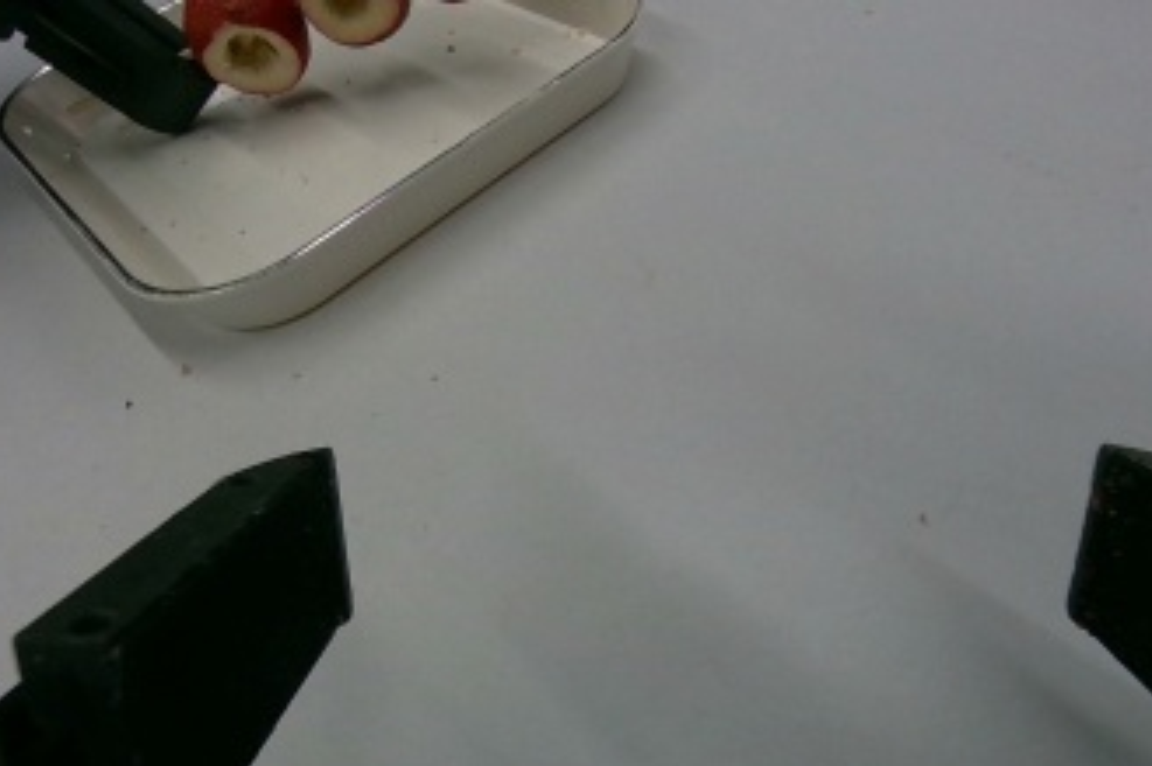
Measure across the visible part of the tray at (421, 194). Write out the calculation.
Real span ≈ 12.8 cm
Edges: (53, 216), (577, 123)
Apparent span = √((577 − 53)² + (216 − 123)²) = 532 px
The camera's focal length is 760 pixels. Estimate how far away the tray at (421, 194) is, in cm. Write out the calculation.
Depth = focal length × real span ÷ apparent span = 760 × 12.8 ÷ 532 = 18.3 cm
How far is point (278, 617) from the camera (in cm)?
7.6
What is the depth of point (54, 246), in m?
0.20
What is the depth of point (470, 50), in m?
0.23
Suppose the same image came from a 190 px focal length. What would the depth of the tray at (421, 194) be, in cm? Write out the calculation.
Depth = focal length × real span ÷ apparent span = 190 × 12.8 ÷ 532 = 4.6 cm
